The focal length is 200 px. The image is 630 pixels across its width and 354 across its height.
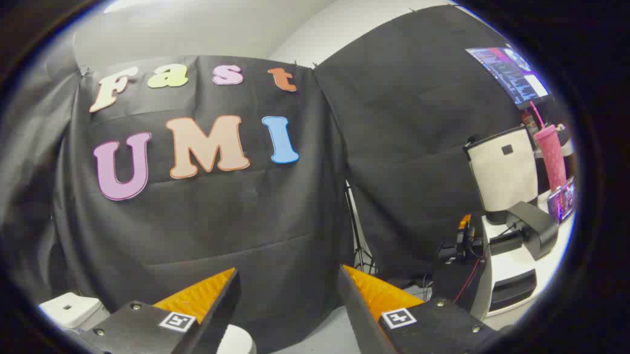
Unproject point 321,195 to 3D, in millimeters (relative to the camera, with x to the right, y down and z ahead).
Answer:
(35, 111, 1043)

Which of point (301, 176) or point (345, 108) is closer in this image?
point (301, 176)

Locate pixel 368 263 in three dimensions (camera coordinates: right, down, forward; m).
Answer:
(0.364, 0.622, 1.134)

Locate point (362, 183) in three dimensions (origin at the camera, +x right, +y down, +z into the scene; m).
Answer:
(0.280, 0.039, 1.158)

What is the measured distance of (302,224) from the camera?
3.034 feet

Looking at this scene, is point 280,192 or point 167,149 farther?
point 280,192

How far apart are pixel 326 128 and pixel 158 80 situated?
108.3 cm

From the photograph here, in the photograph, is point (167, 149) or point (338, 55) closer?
point (167, 149)

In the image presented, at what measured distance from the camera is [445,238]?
0.85 metres

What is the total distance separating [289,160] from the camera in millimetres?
1014

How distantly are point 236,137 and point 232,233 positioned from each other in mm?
510

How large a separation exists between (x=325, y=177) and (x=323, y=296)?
75.8 centimetres

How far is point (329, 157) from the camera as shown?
1.18 m

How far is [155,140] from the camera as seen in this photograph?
65.7 cm

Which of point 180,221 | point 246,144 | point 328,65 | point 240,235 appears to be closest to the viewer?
point 180,221

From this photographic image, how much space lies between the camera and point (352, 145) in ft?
3.96

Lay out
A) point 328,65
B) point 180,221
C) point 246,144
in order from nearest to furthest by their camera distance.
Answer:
point 180,221
point 246,144
point 328,65

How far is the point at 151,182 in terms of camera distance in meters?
0.62

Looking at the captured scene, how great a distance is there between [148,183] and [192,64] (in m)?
0.85

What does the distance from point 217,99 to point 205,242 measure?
810 mm

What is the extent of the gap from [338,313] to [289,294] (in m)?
0.44

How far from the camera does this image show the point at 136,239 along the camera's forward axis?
51.6cm

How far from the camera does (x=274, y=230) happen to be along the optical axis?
852mm
